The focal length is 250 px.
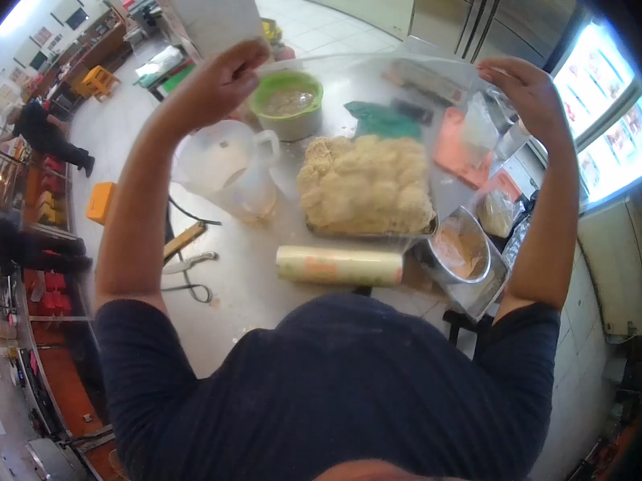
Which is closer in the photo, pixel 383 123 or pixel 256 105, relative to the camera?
pixel 256 105

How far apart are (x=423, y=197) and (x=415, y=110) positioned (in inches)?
17.07

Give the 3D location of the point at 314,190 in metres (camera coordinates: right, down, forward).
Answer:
(-0.016, -0.125, 0.605)

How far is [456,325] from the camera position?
1197 millimetres

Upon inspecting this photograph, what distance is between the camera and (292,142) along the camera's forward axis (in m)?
0.773

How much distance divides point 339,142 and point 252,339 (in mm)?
528

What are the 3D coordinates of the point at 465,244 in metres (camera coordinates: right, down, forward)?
(0.609, 0.009, 0.908)

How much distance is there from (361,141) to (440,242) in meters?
0.584

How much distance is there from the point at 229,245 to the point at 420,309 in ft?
3.831

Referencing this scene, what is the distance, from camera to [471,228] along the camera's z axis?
910 millimetres

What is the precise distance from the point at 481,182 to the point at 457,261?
0.345m

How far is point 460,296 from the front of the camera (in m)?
0.958

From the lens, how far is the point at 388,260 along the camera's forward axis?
0.591m

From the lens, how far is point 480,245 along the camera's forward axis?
0.877 meters

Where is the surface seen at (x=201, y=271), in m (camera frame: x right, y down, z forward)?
(-0.367, 0.092, 0.689)

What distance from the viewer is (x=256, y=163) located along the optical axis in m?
0.533

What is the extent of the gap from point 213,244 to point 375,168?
0.525m

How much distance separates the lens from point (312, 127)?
780 mm

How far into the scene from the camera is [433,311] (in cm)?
131.5
